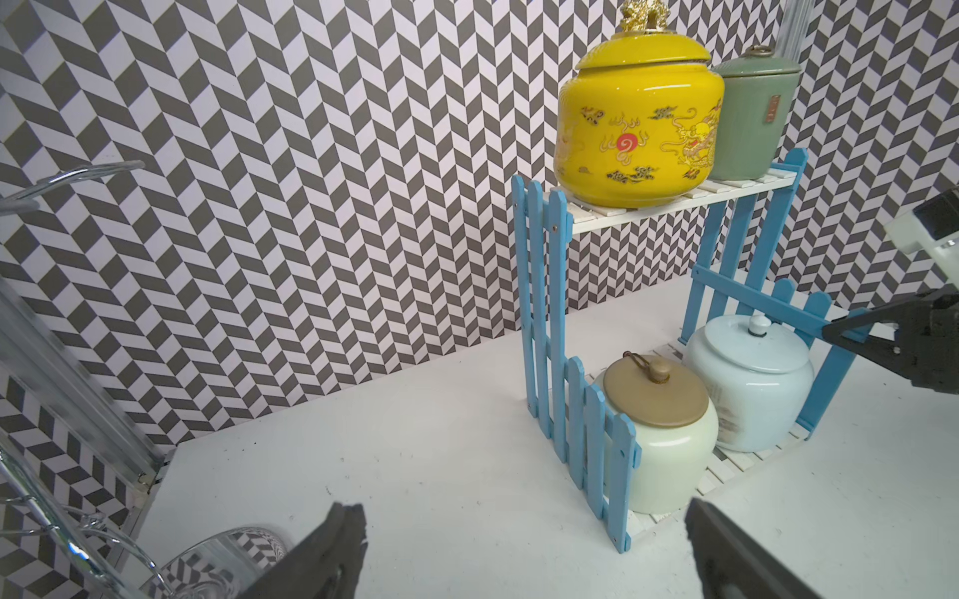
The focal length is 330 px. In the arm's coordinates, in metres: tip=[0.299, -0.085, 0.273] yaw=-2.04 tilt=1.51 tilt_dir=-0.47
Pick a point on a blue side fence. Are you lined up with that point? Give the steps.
Blue side fence: pixel (541, 219)
Spot straight below the gripper: below the picture
Offset right in the picture ≈ 0.034 m
Offset up in the picture ≈ 0.232 m
Picture right, in the arm's axes = (cos(yaw), sin(yaw)) = (cos(-2.04), sin(-2.04)) = (-0.452, -0.892)
Picture up, in the arm's axes = (-sin(yaw), cos(yaw)) = (0.892, -0.452)
Move = offset right * picture right + offset up * picture up = 0.034 * (-0.452, -0.892) + 0.232 * (0.892, -0.452) = (0.192, -0.135) m
New position = tip + move = (0.299, -0.085) + (0.192, -0.135) = (0.491, -0.220) m
Distance to move = sqrt(0.192^2 + (-0.135)^2) = 0.235 m
Lined up (within 0.02 m)? 0.235 >= 0.02, so no
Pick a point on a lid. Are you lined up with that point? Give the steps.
Lid: pixel (654, 390)
Spot straight below the gripper: below the picture
Offset right in the picture ≈ 0.137 m
Offset up in the picture ≈ 0.196 m
Picture right, in the arm's axes = (cos(yaw), sin(yaw)) = (cos(-2.04), sin(-2.04)) = (-0.452, -0.892)
Picture up, in the arm's axes = (-sin(yaw), cos(yaw)) = (0.892, -0.452)
Move = offset right * picture right + offset up * picture up = 0.137 * (-0.452, -0.892) + 0.196 * (0.892, -0.452) = (0.113, -0.211) m
New position = tip + move = (0.299, -0.085) + (0.113, -0.211) = (0.412, -0.296) m
Distance to move = sqrt(0.113^2 + (-0.211)^2) = 0.239 m
Lined up (within 0.02 m)? 0.239 >= 0.02, so no
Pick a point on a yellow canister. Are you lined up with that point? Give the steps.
Yellow canister: pixel (641, 103)
Spot straight below the gripper: below the picture
Offset right in the picture ≈ 0.099 m
Offset up in the picture ≈ 0.206 m
Picture right, in the arm's axes = (cos(yaw), sin(yaw)) = (cos(-2.04), sin(-2.04)) = (-0.452, -0.892)
Picture up, in the arm's axes = (-sin(yaw), cos(yaw)) = (0.892, -0.452)
Move = offset right * picture right + offset up * picture up = 0.099 * (-0.452, -0.892) + 0.206 * (0.892, -0.452) = (0.139, -0.181) m
New position = tip + move = (0.299, -0.085) + (0.139, -0.181) = (0.438, -0.266) m
Distance to move = sqrt(0.139^2 + (-0.181)^2) = 0.228 m
Lined up (within 0.02 m)? 0.228 >= 0.02, so no
